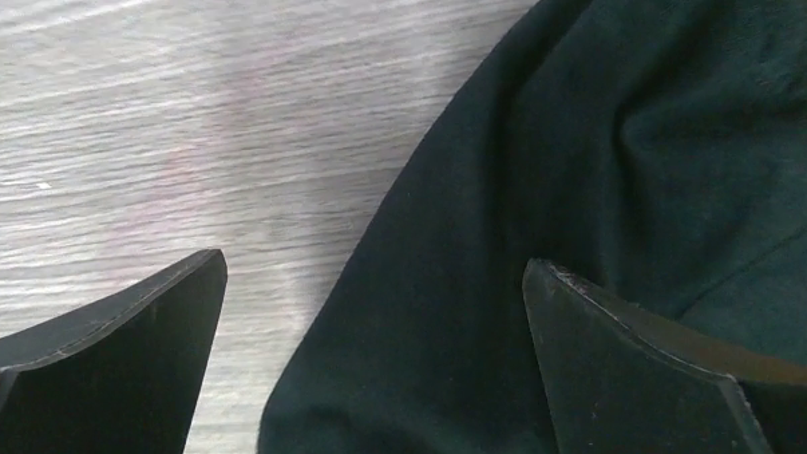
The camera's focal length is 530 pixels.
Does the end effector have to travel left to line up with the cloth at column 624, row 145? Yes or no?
No
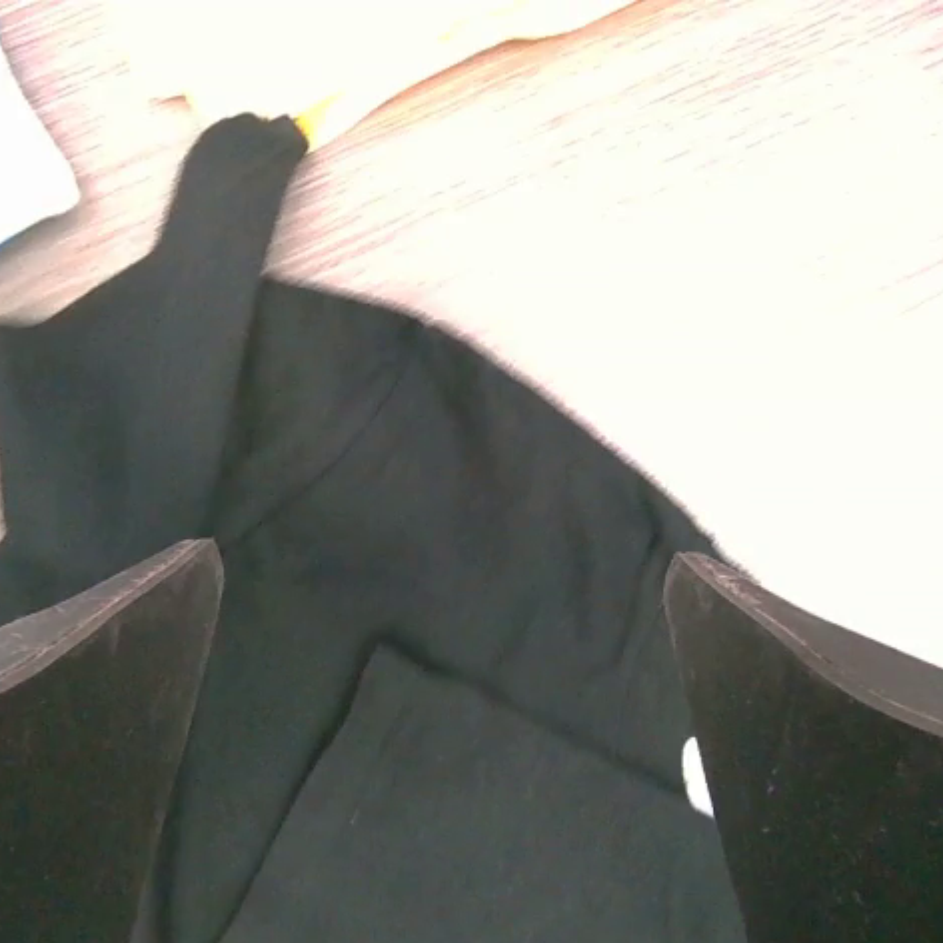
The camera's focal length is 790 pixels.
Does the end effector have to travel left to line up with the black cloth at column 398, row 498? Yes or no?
Yes
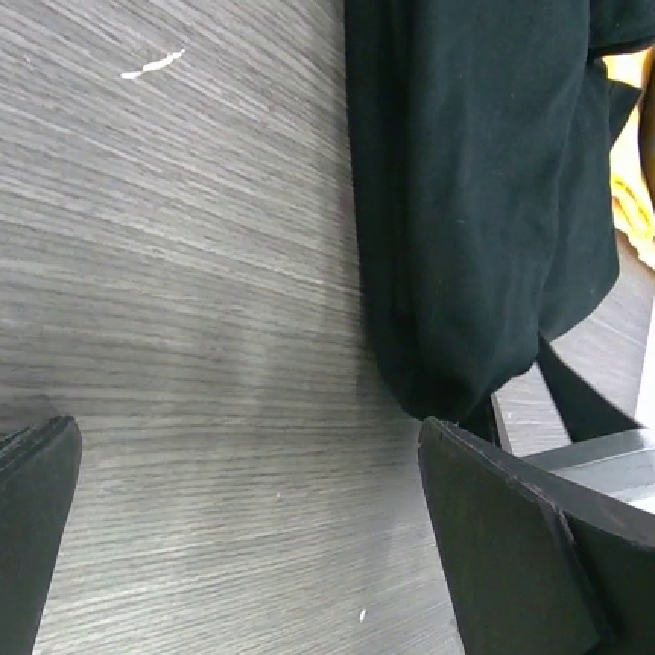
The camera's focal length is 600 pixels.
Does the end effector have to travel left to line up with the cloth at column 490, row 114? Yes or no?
No
